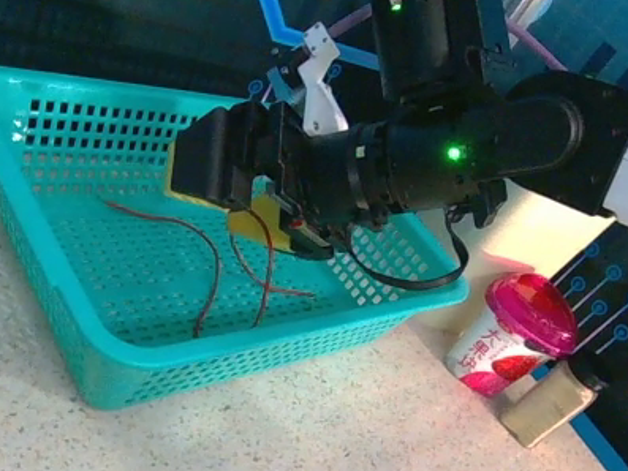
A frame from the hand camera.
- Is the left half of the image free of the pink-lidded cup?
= yes
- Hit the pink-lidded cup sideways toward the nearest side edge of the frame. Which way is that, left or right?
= right
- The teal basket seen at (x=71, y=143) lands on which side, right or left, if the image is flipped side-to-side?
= right
